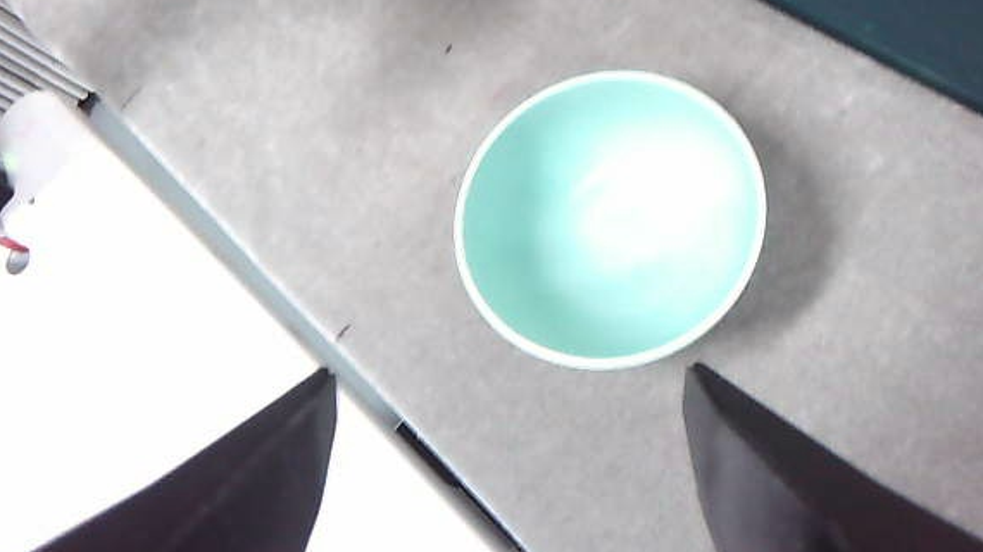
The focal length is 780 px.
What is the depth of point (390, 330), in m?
0.370
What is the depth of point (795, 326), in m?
0.313
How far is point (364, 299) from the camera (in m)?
0.380
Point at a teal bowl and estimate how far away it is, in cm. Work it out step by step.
Position in the image: (609, 211)
Edge pixels: (456, 219), (764, 219)
Size in pixels = 764 - 456 = 308 px
Actual size ≈ 12.7 cm
Distance = focal length × actual size / size in pixels = 780 × 12.7 / 308 = 32.2 cm
